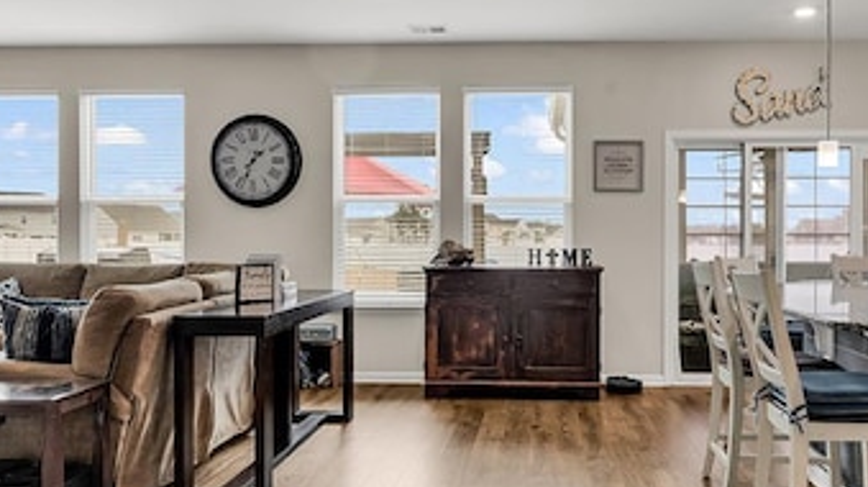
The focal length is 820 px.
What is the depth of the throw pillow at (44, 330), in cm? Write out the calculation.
Opposite edges: (2, 305), (87, 305)
Physical size ≈ 36.2 cm
Apparent size = 87 − 2 = 85 px
Distance from the camera = focal length × physical size / apparent size = 820 × 36.2 / 85 = 349.2 cm
